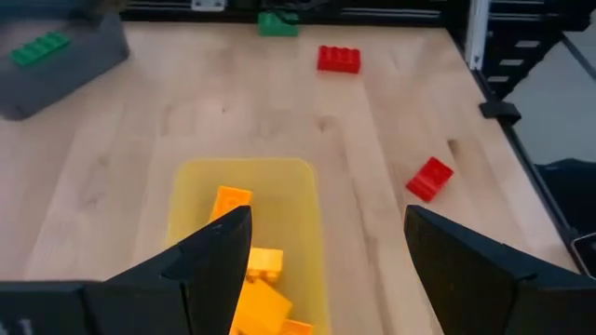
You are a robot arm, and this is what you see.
In a pixel editor, which arrow, left or right, would you hold to drag a marker placed on the green two-by-four studded brick @ (35, 50) over to the yellow block @ (264, 307)?
1) right
2) left

1

In a depth map coloured red for near and blue for far, would the yellow block @ (264, 307) be bluer than the green block @ (274, 27)?
1) no
2) yes

1

If you push the green block @ (274, 27) sideways from its left side, as seen from the camera, does it move away from the gripper or toward the gripper?
1) away from the gripper
2) toward the gripper

2

